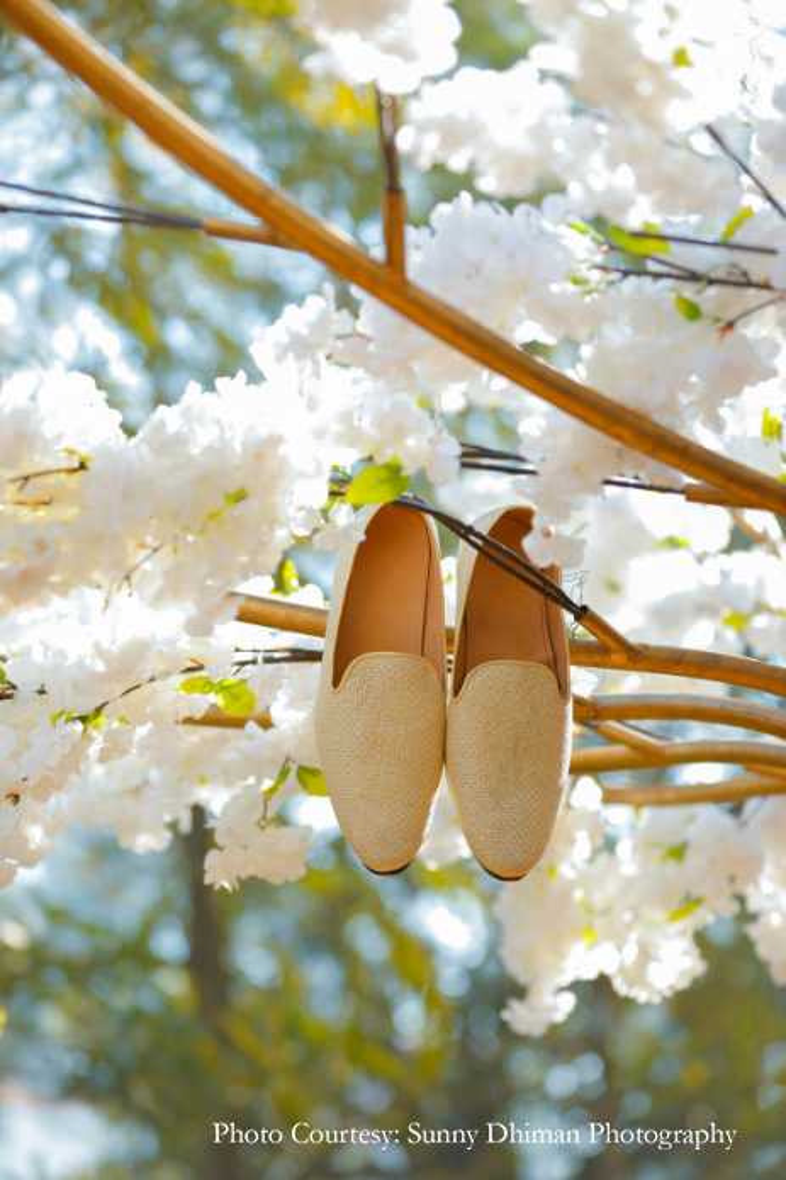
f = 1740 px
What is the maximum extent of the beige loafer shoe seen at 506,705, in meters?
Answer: About 0.280 m
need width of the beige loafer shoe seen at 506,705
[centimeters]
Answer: About 9.3 cm
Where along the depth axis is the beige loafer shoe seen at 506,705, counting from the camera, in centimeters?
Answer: About 132.3 cm
